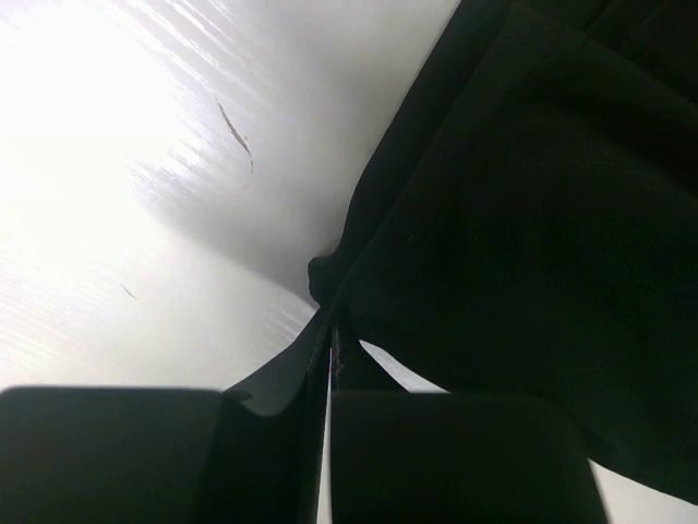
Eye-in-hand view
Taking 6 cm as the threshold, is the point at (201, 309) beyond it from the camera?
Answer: yep
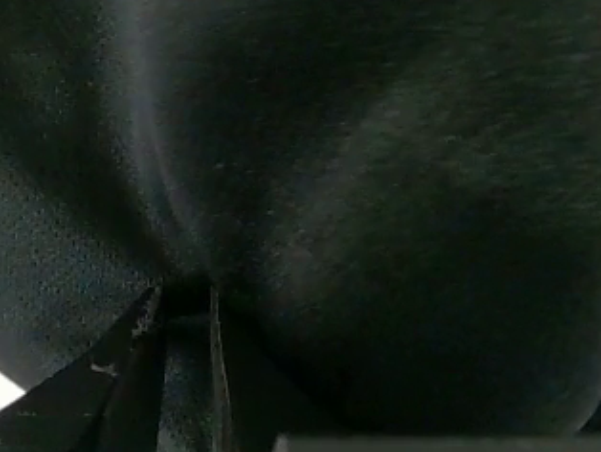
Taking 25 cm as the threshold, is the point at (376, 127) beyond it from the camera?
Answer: nope
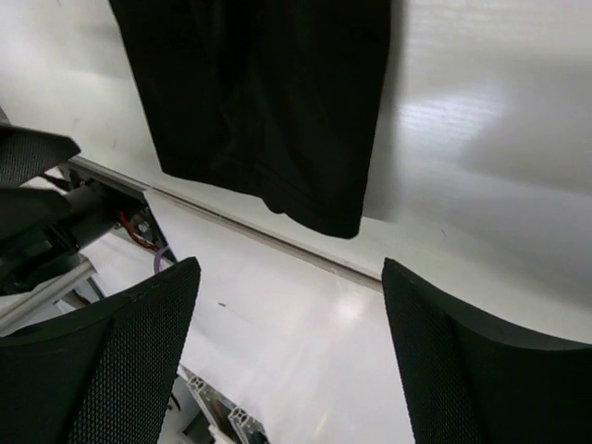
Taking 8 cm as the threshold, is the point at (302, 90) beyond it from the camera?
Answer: yep
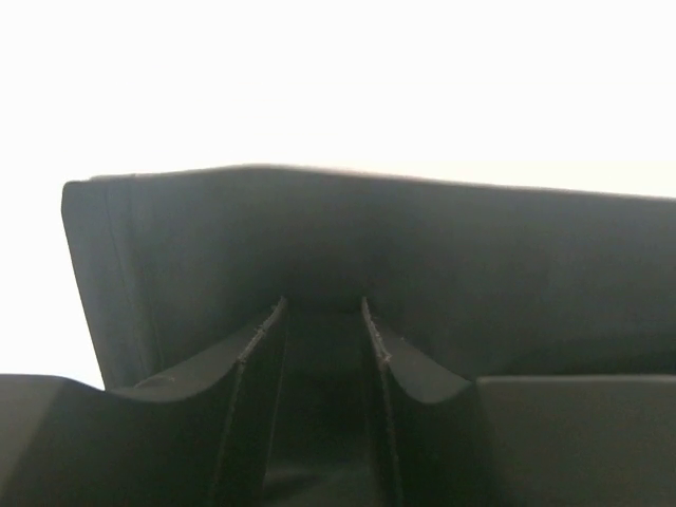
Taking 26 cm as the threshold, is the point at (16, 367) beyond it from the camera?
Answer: nope
